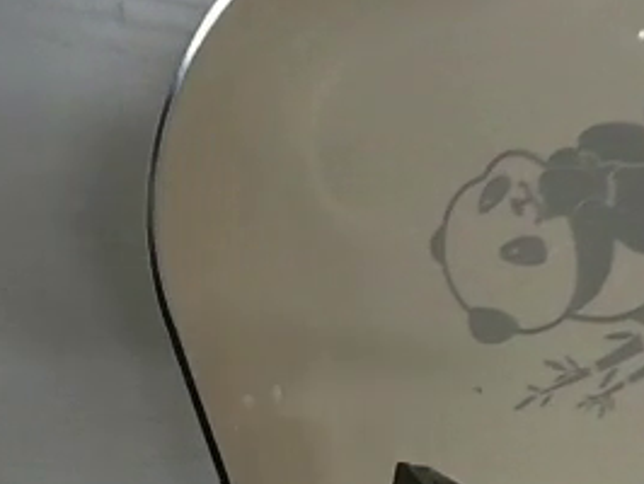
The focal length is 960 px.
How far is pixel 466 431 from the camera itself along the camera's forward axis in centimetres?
18.7

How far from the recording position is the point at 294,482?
0.603 feet

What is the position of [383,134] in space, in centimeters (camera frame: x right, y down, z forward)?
(1.0, -1.8, 17.6)

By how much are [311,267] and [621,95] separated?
6.1 centimetres

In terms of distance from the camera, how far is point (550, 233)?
0.603 feet

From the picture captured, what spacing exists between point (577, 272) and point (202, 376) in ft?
0.235

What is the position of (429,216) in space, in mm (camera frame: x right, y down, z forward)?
(19, -4, 180)

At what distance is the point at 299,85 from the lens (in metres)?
0.173

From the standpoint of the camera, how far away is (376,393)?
18.3cm

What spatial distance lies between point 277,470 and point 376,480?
2.0cm

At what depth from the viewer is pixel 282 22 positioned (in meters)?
0.172

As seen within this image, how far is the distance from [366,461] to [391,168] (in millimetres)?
56

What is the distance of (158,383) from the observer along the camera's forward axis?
177mm

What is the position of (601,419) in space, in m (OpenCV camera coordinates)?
(0.053, 0.035, 0.191)

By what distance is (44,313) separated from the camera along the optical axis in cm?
17.2

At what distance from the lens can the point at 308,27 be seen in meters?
0.172

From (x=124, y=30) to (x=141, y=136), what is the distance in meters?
0.018

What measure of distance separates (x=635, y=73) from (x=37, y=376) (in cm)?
12.0
